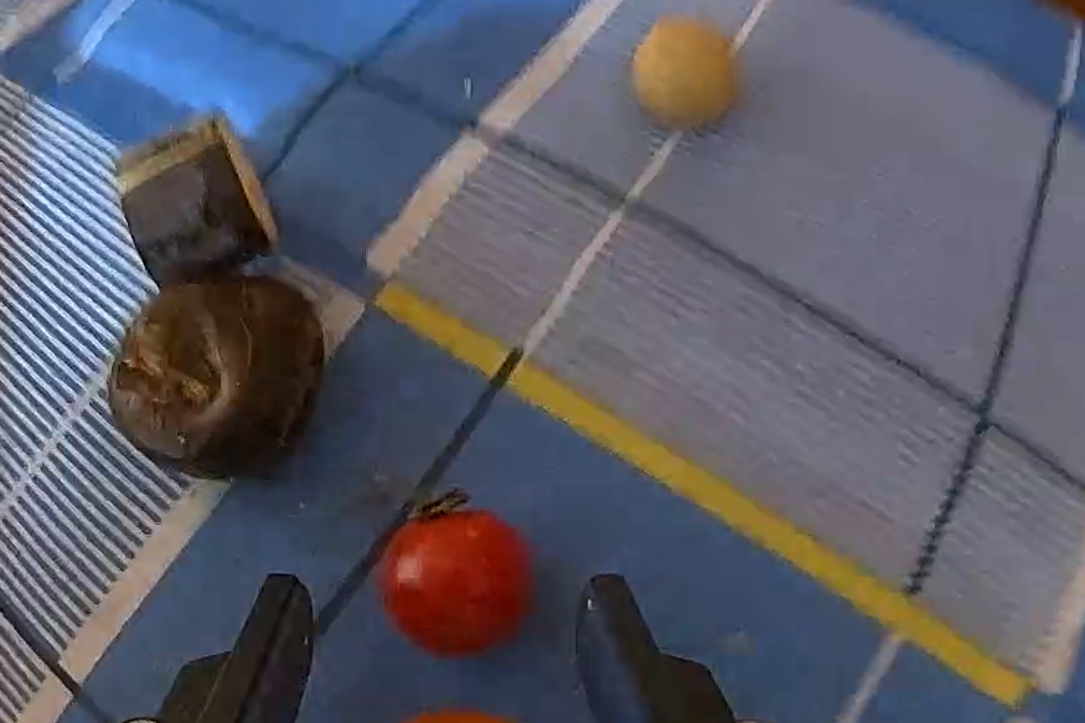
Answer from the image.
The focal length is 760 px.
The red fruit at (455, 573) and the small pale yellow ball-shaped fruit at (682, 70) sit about 122 millimetres from each other.
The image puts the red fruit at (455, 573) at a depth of 121 millimetres.
